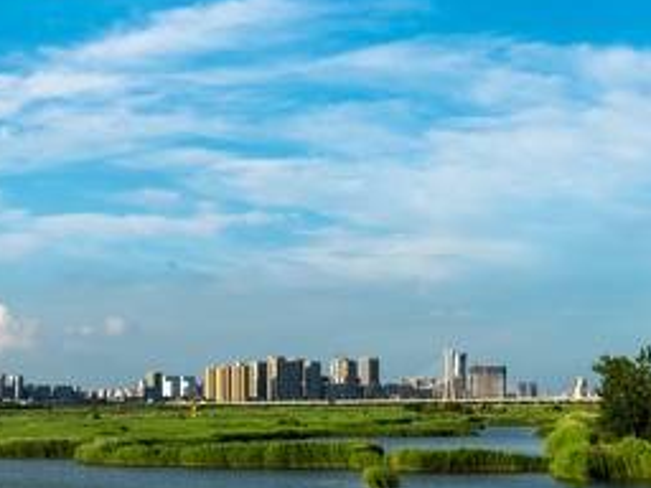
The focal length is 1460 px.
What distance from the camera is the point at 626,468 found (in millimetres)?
72891

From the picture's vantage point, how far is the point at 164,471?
7850cm

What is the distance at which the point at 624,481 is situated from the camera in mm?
69921

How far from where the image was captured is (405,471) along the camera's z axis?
75393 mm

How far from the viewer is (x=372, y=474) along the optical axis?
6331 cm

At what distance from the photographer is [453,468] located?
75682mm

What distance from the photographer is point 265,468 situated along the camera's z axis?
7966 cm

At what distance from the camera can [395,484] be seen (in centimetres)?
6354
